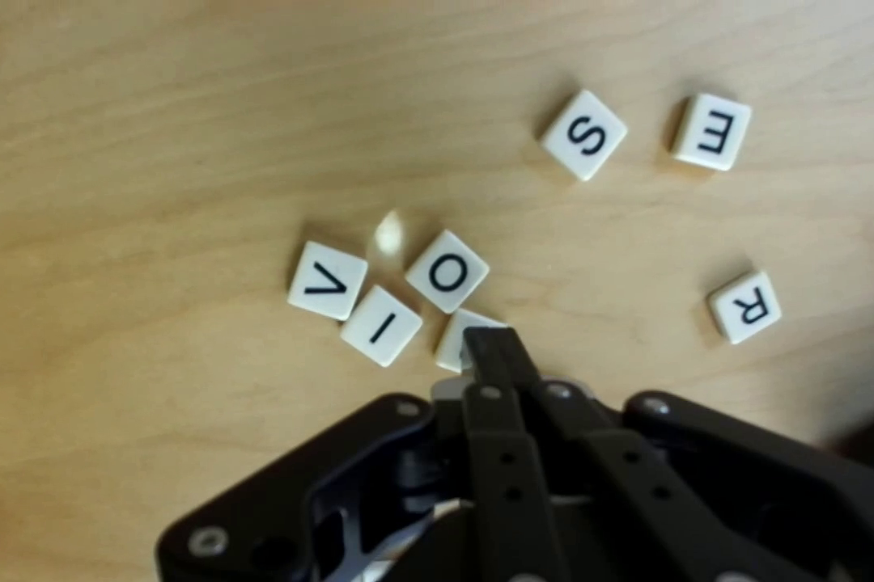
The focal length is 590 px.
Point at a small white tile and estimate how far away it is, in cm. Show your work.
Position in the image: (582, 138)
Opposite edges: (561, 162), (608, 108)
Size in the image = √((608 - 561)² + (162 - 108)²) = 72 px
True size ≈ 1.9 cm
Distance = focal length × true size / size in the image = 590 × 1.9 / 72 = 15.6 cm
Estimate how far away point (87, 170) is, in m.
0.154
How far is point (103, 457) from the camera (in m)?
0.176
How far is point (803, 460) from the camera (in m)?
0.103
